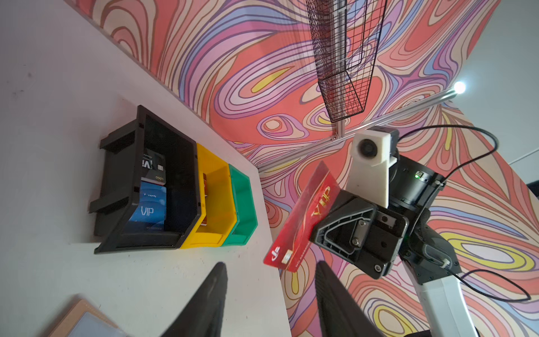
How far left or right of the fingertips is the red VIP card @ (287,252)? 1.4 centimetres right
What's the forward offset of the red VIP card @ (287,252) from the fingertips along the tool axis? Approximately 4.4 centimetres
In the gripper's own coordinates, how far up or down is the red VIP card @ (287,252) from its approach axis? 3.7 centimetres down
